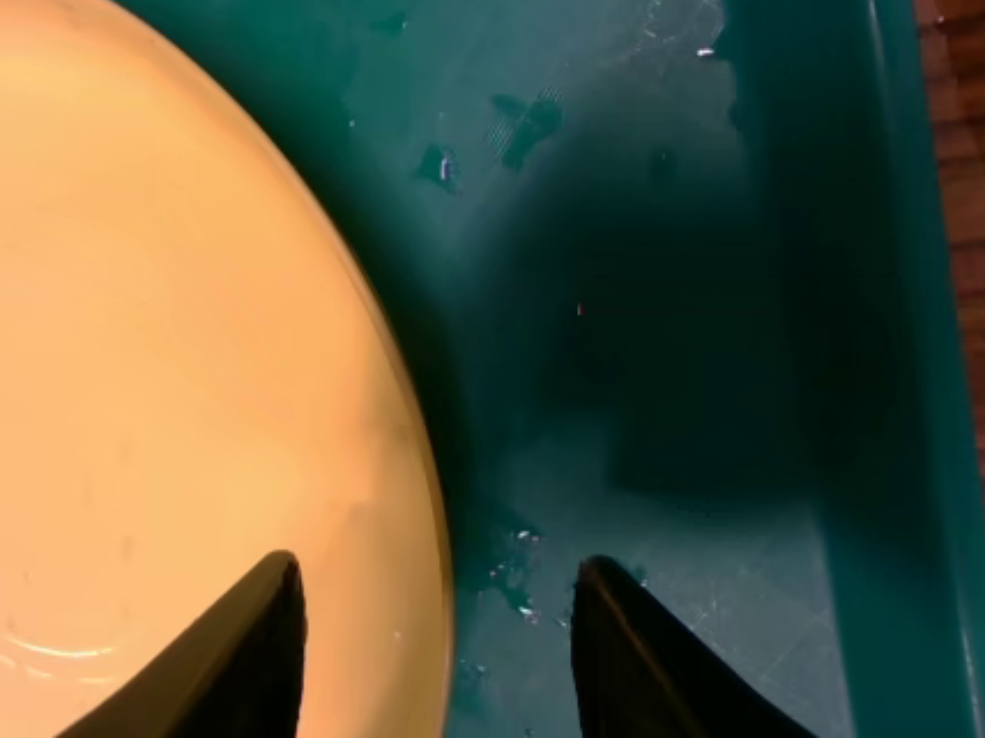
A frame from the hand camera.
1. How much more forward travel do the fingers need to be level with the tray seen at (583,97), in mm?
39
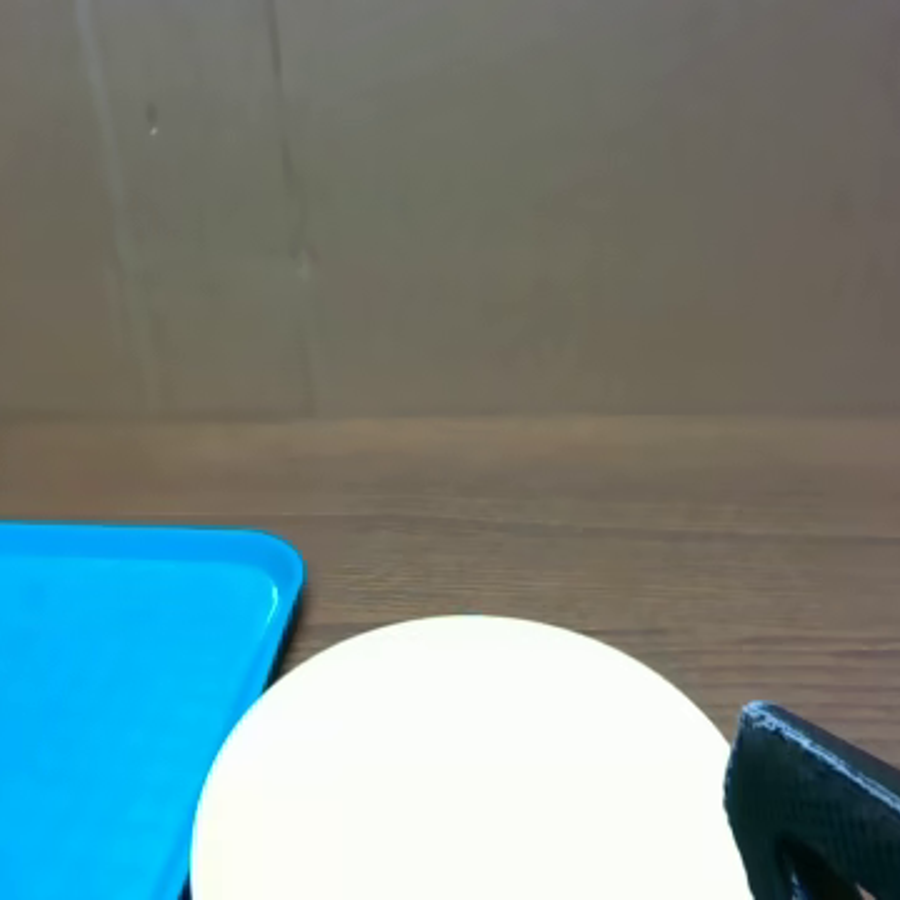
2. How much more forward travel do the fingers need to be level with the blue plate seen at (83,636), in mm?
268
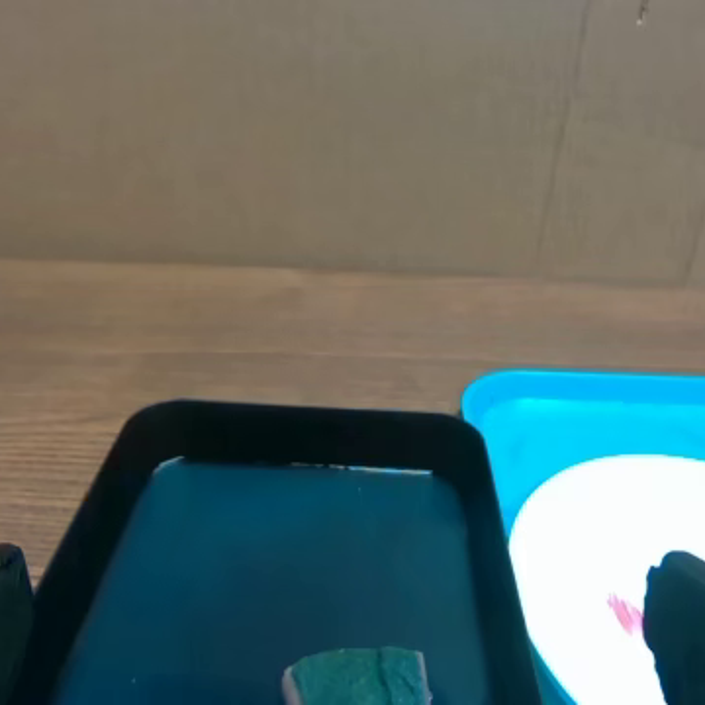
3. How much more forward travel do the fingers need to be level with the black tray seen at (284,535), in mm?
177
